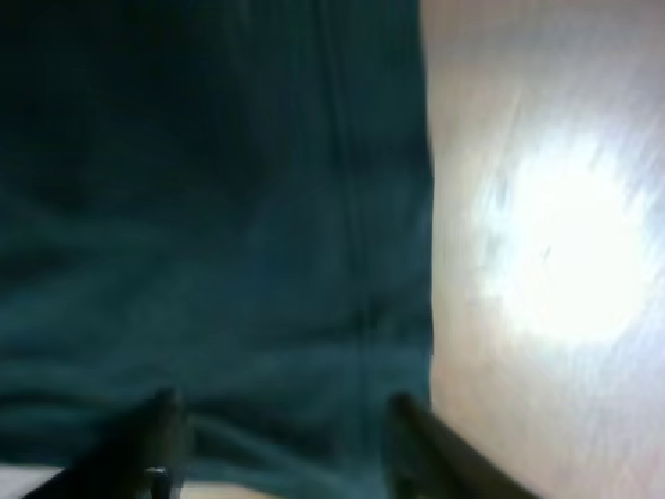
Please say distance from gripper finger tip until the black fabric at column 139, row 182. Give it in cm. 8.0 cm.
